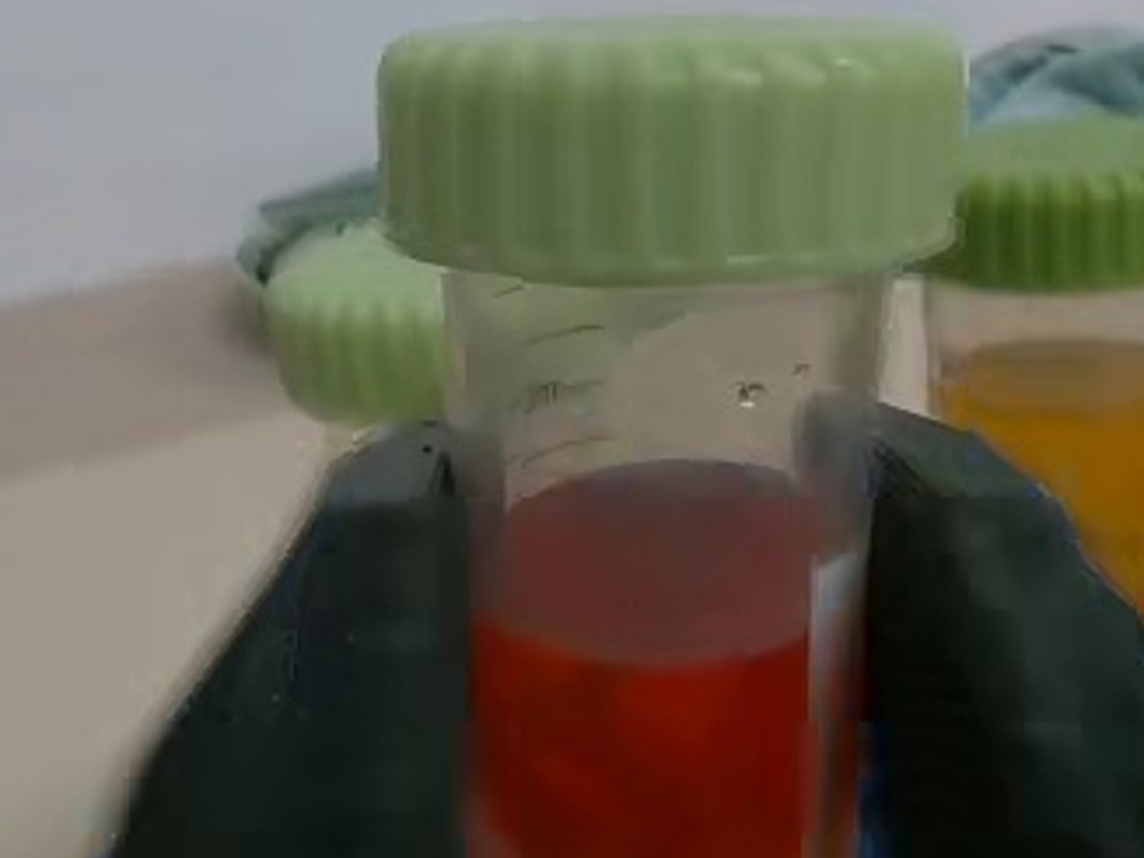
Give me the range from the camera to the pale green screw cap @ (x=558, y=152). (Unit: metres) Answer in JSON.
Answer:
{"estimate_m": 0.075}
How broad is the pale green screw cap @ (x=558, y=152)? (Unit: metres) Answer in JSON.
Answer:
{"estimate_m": 0.014}
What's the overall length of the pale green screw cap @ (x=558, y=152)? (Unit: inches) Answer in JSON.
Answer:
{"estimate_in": 1.4}
